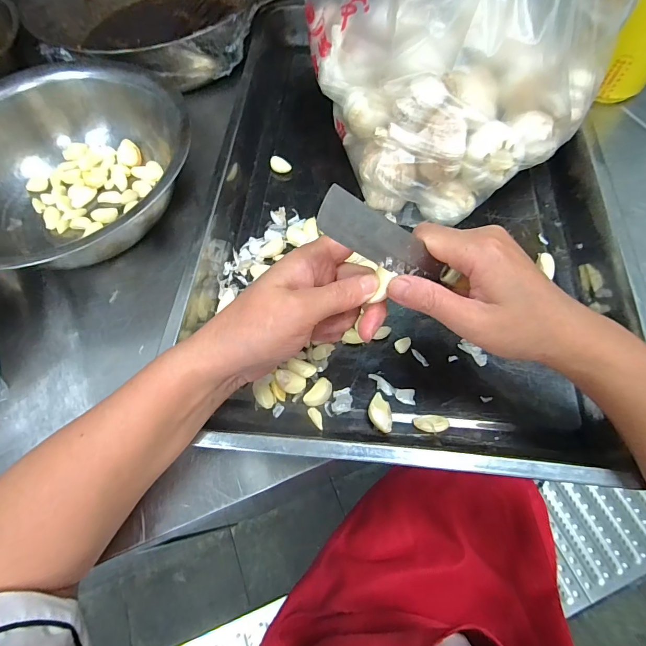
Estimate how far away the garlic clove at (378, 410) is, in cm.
30.7
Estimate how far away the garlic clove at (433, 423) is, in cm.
30.5
